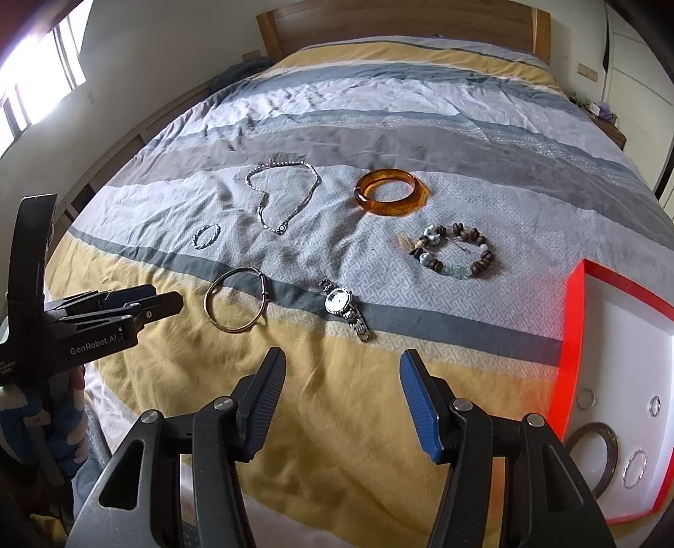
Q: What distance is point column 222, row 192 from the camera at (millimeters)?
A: 332 millimeters.
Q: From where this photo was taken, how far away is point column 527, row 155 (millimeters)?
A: About 287 millimeters.
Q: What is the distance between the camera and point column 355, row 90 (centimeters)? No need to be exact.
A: Its depth is about 56 centimeters.
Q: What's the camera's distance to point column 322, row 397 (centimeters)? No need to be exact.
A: Roughly 17 centimeters.
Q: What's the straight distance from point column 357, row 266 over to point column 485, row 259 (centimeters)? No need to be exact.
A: Roughly 11 centimeters in a straight line.
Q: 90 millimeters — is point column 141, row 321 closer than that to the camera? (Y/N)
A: N
